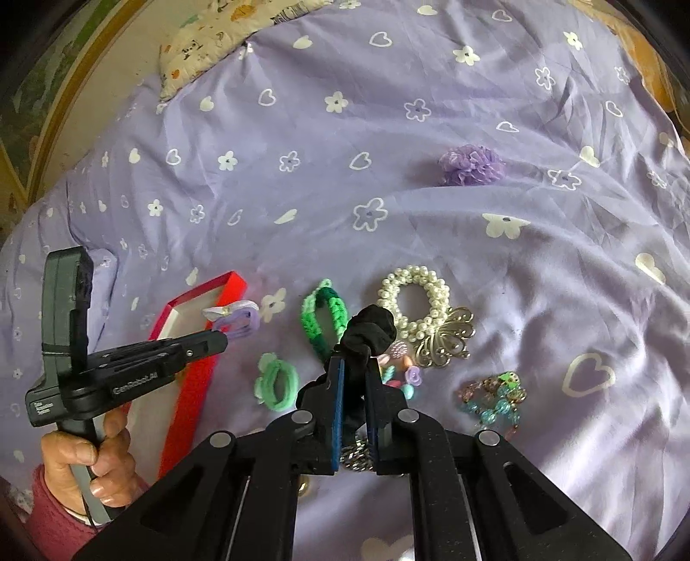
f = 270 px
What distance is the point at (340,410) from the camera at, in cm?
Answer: 8.6 cm
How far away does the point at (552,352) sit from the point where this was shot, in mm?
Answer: 132 mm
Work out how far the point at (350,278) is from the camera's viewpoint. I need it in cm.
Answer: 24.7 cm
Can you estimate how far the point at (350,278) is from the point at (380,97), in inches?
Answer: 13.1 in
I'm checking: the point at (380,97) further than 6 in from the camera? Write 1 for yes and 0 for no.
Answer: 1
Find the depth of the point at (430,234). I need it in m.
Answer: 0.233 m
